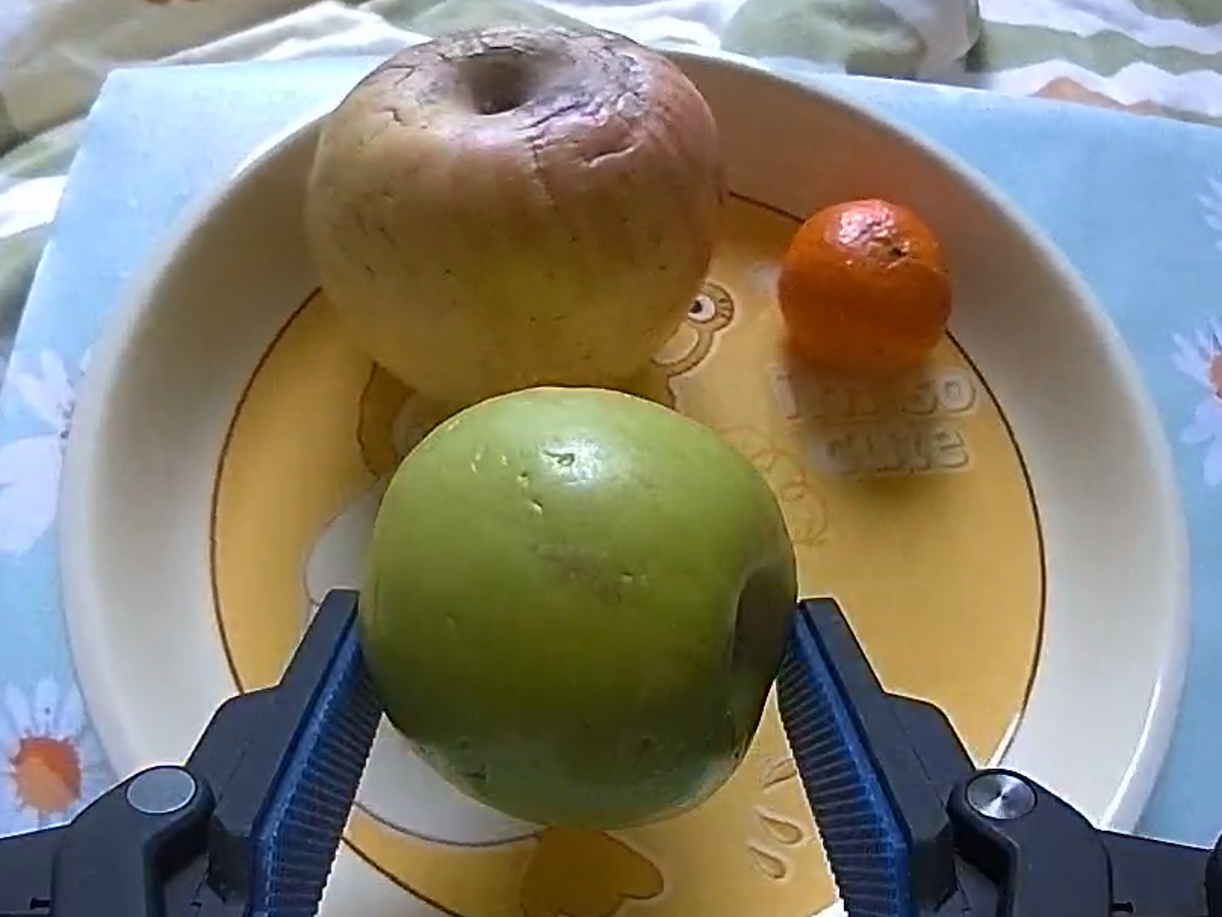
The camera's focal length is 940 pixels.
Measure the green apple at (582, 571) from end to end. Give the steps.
Actual span: about 5.0 cm
Endpoints: (521, 818), (627, 394)
Span in the image = sqrt((627 - 521)^2 + (818 - 394)^2) = 437 px
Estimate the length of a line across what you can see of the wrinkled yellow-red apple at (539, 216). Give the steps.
Actual span: about 6.8 cm
Endpoints: (306, 243), (725, 195)
Span in the image = sqrt((725 - 306)^2 + (243 - 195)^2) = 422 px
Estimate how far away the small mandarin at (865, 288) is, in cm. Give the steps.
Actual span: about 3.6 cm
Endpoints: (865, 198), (865, 377)
Span in the image = 377 - 198 = 179 px
Distance = focal length * actual span / span in the image = 940 * 3.6 / 179 = 18.9 cm
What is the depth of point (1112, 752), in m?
0.131
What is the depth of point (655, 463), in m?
0.099
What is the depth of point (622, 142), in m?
0.135
